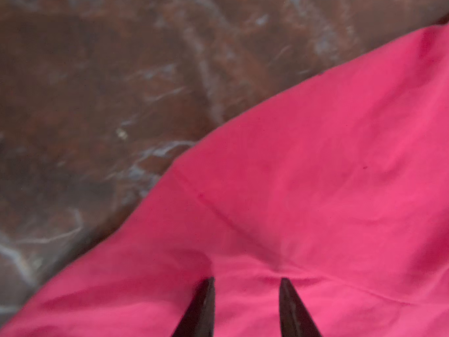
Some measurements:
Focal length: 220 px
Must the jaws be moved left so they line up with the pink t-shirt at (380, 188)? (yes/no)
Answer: No.
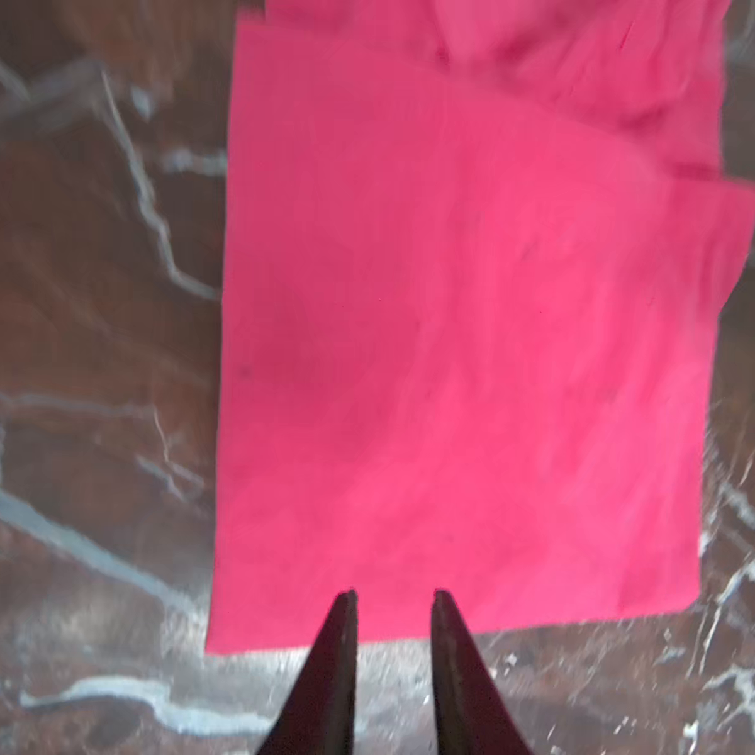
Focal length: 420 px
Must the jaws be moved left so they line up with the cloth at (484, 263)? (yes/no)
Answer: No.
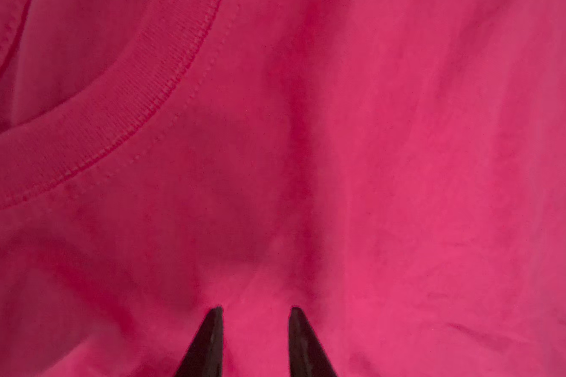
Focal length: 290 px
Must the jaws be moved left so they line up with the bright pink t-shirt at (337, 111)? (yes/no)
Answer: No.
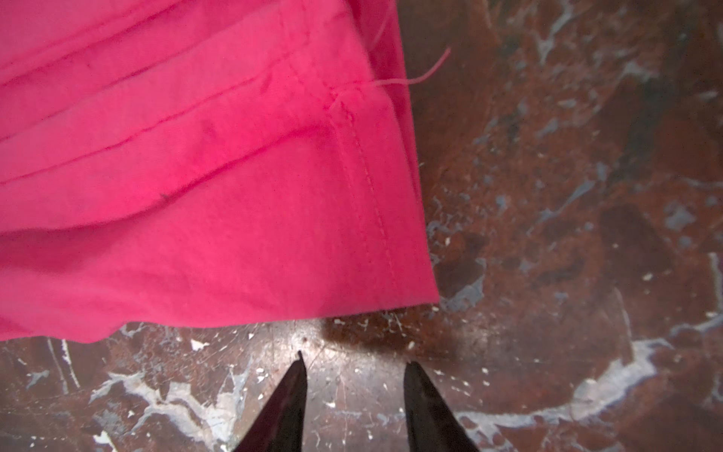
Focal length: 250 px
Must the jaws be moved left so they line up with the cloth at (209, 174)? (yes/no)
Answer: Yes.
